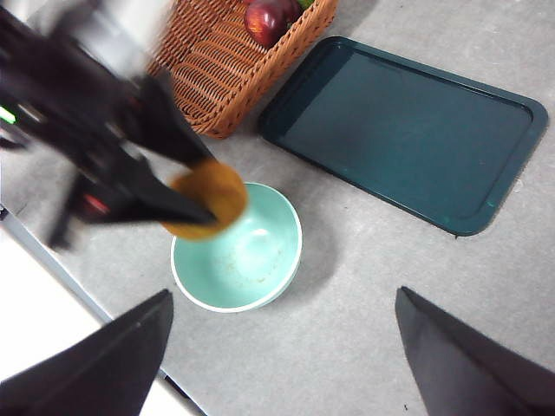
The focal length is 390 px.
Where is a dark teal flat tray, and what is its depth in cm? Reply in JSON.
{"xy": [402, 129], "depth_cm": 41.2}
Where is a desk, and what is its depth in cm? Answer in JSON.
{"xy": [364, 276], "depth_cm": 35.9}
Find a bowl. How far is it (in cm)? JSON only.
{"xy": [238, 251], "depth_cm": 40.0}
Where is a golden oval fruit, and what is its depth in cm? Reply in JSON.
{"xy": [208, 198], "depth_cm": 26.8}
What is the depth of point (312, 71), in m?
0.475
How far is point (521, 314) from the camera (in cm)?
31.7
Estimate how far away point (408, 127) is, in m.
0.411
